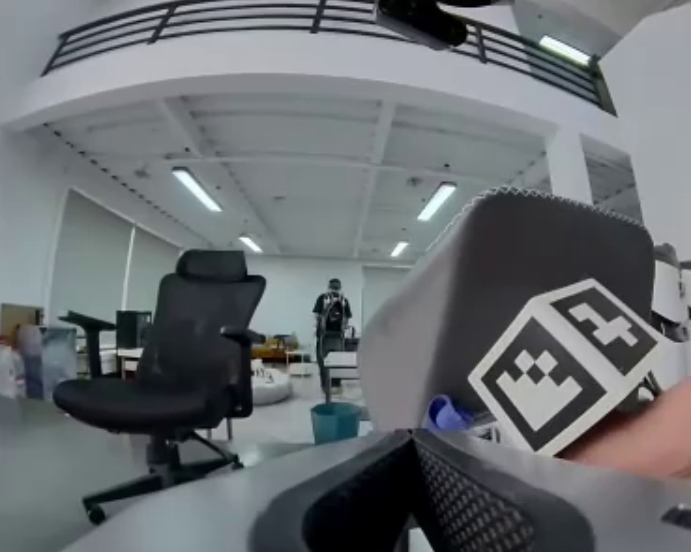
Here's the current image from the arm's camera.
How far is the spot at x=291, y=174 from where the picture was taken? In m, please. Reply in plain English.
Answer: It's 3.77 m away.
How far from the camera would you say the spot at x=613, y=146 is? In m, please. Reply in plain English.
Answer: Depth: 1.86 m.
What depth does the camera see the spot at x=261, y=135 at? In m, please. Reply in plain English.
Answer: I'd say 2.95 m.
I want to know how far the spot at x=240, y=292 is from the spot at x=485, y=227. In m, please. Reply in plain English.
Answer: roughly 1.28 m
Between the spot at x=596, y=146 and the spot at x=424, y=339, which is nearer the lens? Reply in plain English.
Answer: That would be the spot at x=424, y=339.
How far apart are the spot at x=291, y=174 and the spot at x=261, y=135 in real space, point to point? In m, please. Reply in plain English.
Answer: My estimate is 0.86 m.
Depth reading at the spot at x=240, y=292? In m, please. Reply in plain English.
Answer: That's 1.34 m.
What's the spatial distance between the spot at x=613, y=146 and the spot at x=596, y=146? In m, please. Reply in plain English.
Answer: My estimate is 0.18 m.
